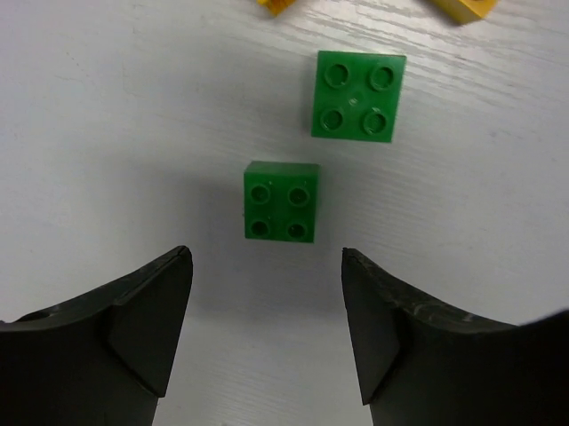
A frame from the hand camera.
Quick check: how far is the point at column 108, row 341 from the small green lego at column 281, row 201? Report lengths in inches.
3.5 inches
Quick check: how far is the point at column 127, row 412 from the point at column 364, row 379? Report lengths in inches.
2.7 inches
Quick check: how far is the point at column 427, row 160 from the point at column 389, row 144? Report lengths in inches.
0.7 inches
Quick check: how far is the point at column 94, row 273 from the point at column 486, row 264? Report lengths in inches.
8.4 inches
How far does the camera sit from the small green lego at column 281, row 201? Report lengths in inches.
5.9 inches
Tell me whether the point at column 108, row 341 is closer to the camera than the point at column 389, row 144.
yes
How far away does the point at column 486, row 264 sit from the point where this was shot? Report lengths in inches.
6.7 inches
When you look at this picture and think about how far things are from the camera, which would you say is nearer, the point at column 364, row 379 or the point at column 427, row 160?
the point at column 364, row 379
